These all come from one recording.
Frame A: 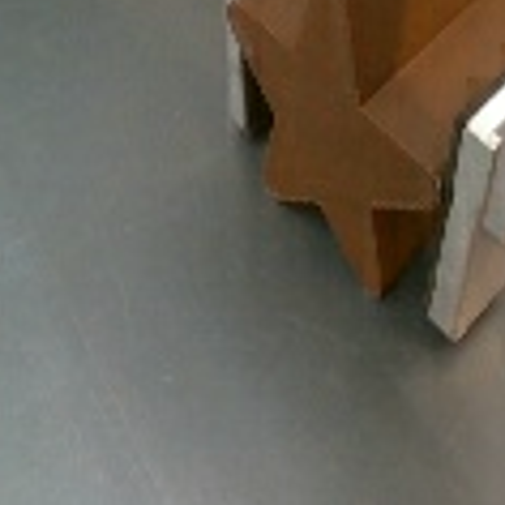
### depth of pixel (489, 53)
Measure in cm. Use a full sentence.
Along the camera's viewing axis, pixel (489, 53) is 12.6 cm out.

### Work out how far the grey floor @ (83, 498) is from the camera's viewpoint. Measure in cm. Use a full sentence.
In camera coordinates, the grey floor @ (83, 498) has a depth of 12.3 cm.

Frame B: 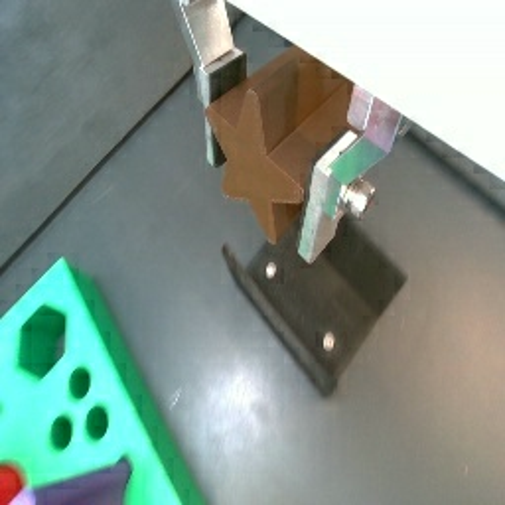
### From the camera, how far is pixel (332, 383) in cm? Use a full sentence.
The image puts pixel (332, 383) at a depth of 21.8 cm.

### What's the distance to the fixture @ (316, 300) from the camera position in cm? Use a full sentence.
From the viewpoint of this photo, the fixture @ (316, 300) is 30.0 cm away.

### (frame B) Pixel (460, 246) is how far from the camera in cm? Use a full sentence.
Judging by eye, pixel (460, 246) is 30.3 cm from the camera.

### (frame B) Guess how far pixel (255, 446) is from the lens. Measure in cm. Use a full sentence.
The scene depth at pixel (255, 446) is 28.0 cm.

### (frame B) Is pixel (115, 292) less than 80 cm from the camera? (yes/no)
Yes.

